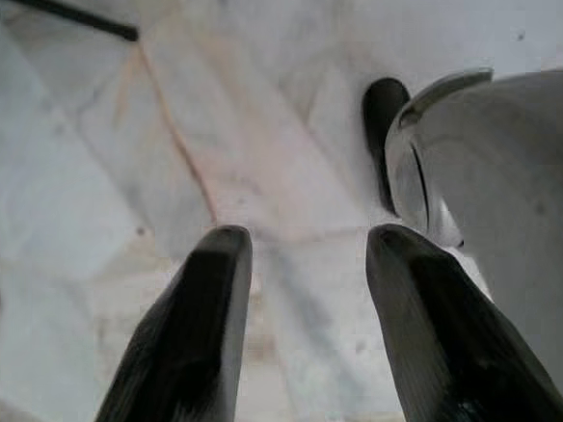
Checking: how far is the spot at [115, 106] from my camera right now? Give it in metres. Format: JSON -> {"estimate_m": 0.670}
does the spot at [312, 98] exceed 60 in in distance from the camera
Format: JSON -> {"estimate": false}
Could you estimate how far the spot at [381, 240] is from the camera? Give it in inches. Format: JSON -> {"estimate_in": 3.7}
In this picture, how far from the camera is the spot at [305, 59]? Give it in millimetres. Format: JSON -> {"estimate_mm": 603}
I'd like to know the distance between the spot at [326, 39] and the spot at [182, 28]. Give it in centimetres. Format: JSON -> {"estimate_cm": 23.3}
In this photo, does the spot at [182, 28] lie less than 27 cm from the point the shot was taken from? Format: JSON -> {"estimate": false}
